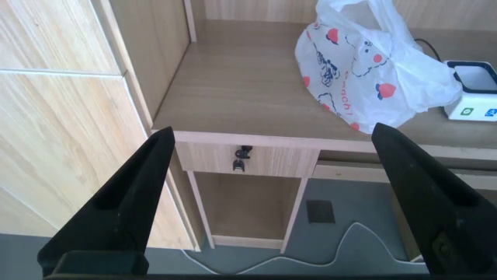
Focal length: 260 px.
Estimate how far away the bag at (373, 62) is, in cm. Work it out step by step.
Physical span: about 16.7 cm
Edge pixels: (325, 105), (408, 31)
Span in the image = sqrt((408 - 325)^2 + (105 - 31)^2) = 111 px
Distance = focal length * physical span / span in the image = 260 * 16.7 / 111 = 39.1 cm
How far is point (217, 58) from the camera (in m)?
0.594
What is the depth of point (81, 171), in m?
0.571
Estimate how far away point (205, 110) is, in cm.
48.8
